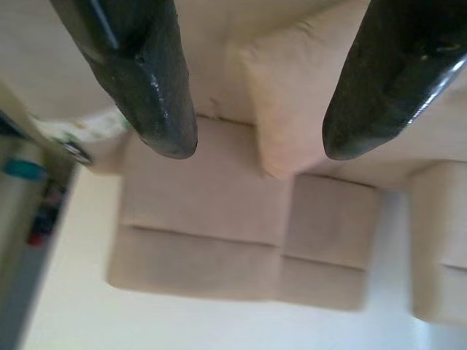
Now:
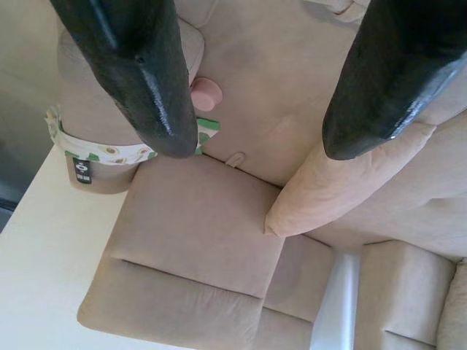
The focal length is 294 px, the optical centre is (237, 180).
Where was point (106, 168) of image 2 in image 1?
[93, 146]
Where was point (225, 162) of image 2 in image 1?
[207, 115]
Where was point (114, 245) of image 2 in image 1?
[122, 214]
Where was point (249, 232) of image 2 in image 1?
[248, 181]
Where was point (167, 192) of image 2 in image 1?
[156, 157]
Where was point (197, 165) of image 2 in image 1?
hidden
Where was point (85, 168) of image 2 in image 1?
[78, 151]
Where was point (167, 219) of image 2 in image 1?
[162, 182]
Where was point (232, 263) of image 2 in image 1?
[237, 214]
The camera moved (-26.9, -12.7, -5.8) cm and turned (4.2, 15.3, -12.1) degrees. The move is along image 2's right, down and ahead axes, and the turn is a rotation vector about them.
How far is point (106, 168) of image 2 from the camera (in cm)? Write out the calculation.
Match in image 1: (93, 146)
Lens distortion: small
Corrected for the turn = (93, 146) rotated by (-4.2, -15.3, 12.1) degrees = (-8, 119)
Shift in x = -8 - 106 = -114 px
Pixels from centre = -8 - 237 = -245 px
Depth = (focal length * move right - pixels from centre * move ahead) / shift = (294 * (-26.9) - (-245) * (-5.8)) / (-114) = (-7908.6 - 1421) / (-114) = -9329.6 / (-114) = 81.8 cm
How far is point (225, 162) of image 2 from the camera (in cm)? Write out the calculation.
Match in image 1: (207, 115)
Lens distortion: small
Corrected for the turn = (207, 115) rotated by (-4.2, -15.3, 12.1) degrees = (138, 121)
Shift in x = 138 - 225 = -87 px
Pixels from centre = 138 - 237 = -99 px
Depth = (focal length * move right - pixels from centre * move ahead) / shift = (294 * (-26.9) - (-99) * (-5.8)) / (-87) = (-7908.6 - 574.2) / (-87) = -8482.8 / (-87) = 97.5 cm
